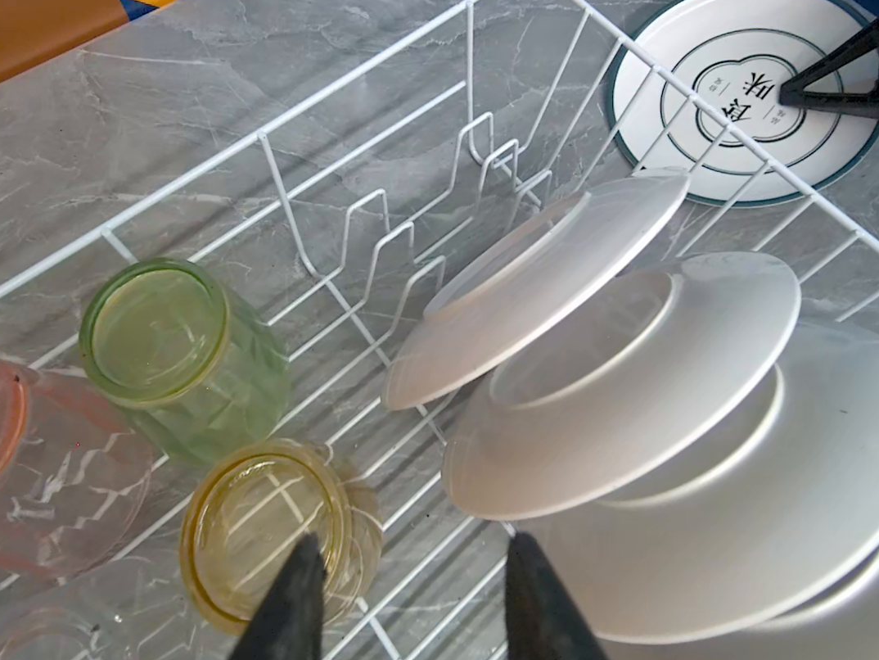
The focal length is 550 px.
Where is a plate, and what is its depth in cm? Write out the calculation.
Pixel: (634, 376)
Opposite edges: (460, 508), (783, 262)
Span in the image = √((783 − 460)² + (508 − 262)²) = 406 px
Physical span ≈ 16.3 cm
Depth = focal length × physical span ÷ span in the image = 550 × 16.3 ÷ 406 = 22.1 cm
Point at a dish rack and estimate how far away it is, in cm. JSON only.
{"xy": [475, 133], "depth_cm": 42.8}
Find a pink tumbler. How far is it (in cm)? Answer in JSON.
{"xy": [2, 461], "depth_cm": 21.2}
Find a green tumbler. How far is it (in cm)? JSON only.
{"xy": [182, 355], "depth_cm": 23.3}
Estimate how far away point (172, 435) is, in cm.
25.2
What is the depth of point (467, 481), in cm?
23.7
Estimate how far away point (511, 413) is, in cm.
23.9
